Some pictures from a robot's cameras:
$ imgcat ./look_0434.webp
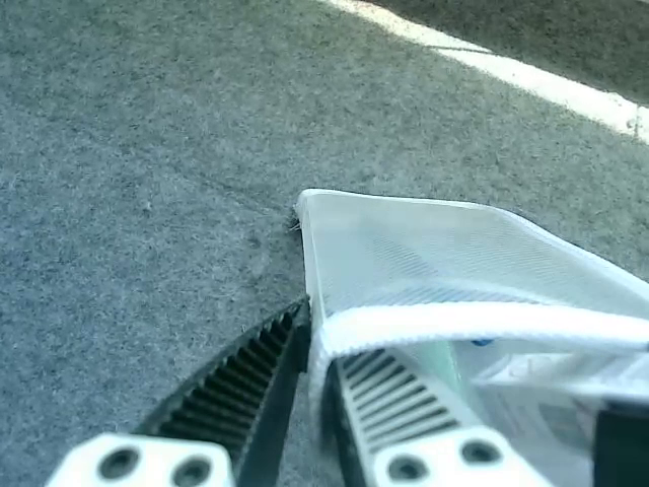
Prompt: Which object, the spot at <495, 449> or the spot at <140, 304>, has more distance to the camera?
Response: spot at <140, 304>

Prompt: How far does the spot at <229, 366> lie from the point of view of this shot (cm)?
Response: 10.6

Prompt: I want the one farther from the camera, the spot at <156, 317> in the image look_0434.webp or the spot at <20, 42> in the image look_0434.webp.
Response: spot at <20, 42> in the image look_0434.webp

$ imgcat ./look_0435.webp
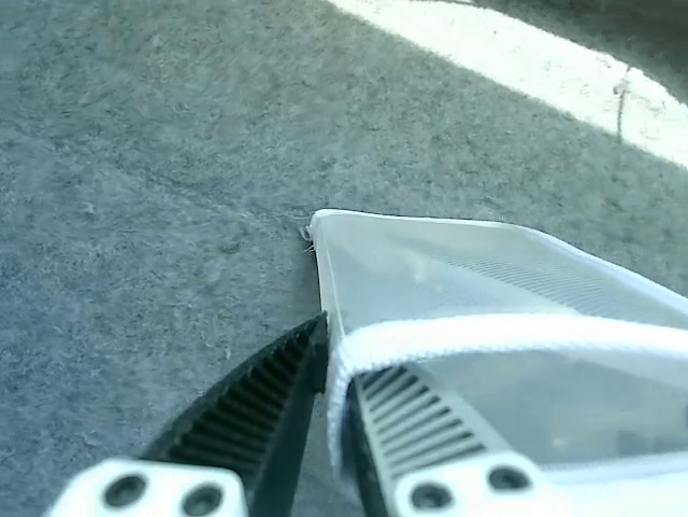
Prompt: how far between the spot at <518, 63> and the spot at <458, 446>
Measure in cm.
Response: 30.3

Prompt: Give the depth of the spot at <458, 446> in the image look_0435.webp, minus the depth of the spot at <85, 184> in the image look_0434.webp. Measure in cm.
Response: -21.2

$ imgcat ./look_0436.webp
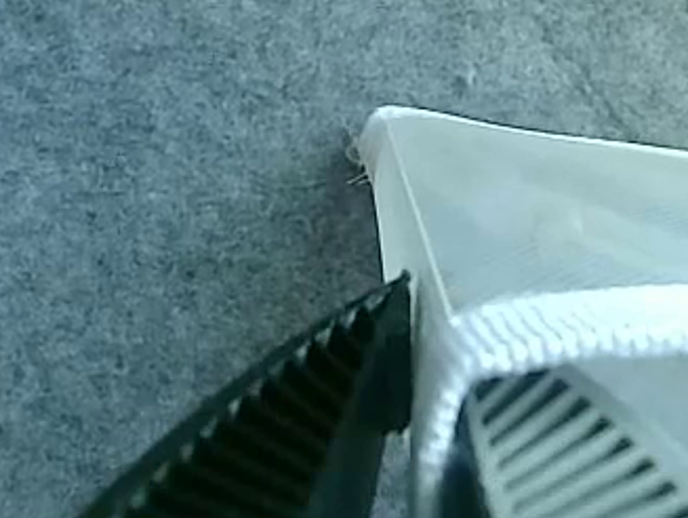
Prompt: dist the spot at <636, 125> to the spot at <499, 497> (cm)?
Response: 24.0

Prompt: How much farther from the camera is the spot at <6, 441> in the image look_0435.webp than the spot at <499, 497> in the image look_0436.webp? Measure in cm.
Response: 17.6

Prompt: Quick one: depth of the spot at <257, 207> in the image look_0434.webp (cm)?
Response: 29.8

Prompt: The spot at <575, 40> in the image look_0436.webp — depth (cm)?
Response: 31.1

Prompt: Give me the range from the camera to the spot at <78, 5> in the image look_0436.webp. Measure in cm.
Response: 30.9

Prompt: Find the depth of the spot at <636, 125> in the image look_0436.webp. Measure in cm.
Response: 30.9

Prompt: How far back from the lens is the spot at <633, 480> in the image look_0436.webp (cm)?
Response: 9.5

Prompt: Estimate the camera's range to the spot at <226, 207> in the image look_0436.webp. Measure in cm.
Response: 30.3

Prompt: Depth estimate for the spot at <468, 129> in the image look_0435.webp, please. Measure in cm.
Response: 31.5

